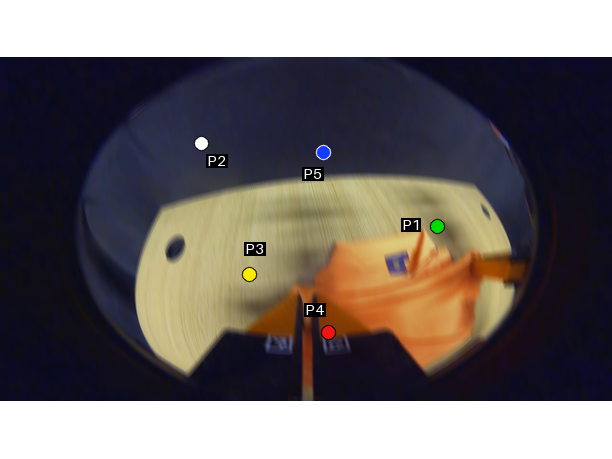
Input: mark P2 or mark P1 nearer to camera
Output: Mark P2.
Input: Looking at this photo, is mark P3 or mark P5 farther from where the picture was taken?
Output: Mark P5.
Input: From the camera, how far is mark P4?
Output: ~3.1 inches.
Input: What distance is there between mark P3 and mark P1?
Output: ~13.9 inches.
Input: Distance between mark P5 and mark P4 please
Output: ~11.7 inches.
